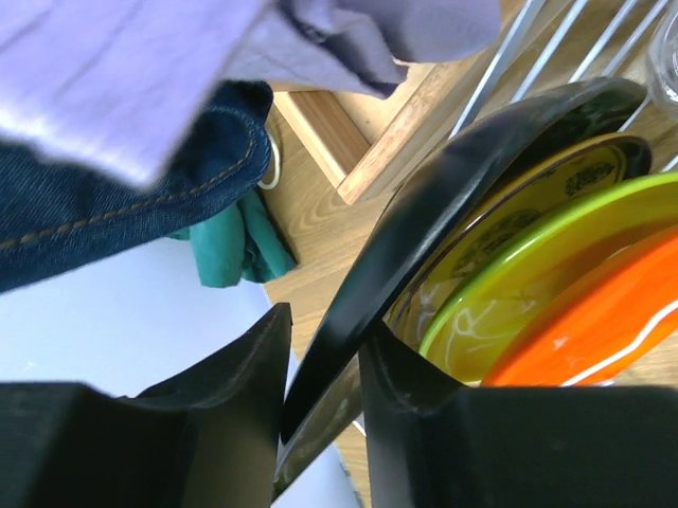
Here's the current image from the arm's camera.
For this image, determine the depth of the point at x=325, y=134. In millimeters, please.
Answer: 304
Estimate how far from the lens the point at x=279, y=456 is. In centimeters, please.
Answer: 11.3
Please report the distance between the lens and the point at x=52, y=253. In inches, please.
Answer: 4.3
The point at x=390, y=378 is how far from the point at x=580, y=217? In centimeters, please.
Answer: 10.0
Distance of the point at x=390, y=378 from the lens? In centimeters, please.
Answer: 8.1
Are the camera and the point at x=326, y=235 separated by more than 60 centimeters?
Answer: no
